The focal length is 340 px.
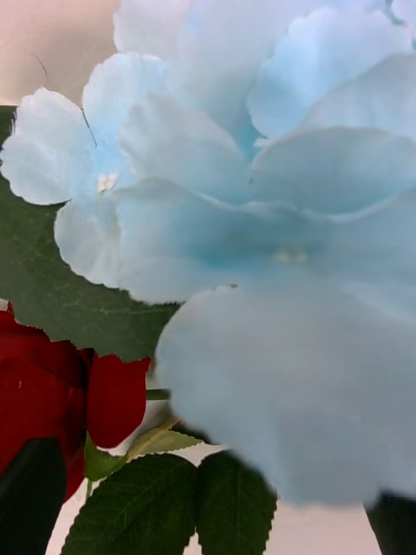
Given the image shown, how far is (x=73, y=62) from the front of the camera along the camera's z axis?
0.345 ft

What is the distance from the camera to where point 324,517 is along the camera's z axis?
0.20 m

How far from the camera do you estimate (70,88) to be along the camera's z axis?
108 millimetres

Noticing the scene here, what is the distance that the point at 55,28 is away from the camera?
10.1 cm

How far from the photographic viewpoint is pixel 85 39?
10.2cm

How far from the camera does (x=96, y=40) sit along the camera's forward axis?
0.336 feet

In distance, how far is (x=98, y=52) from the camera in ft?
0.34

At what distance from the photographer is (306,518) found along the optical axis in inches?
7.97

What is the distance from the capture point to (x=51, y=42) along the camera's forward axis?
10.3cm
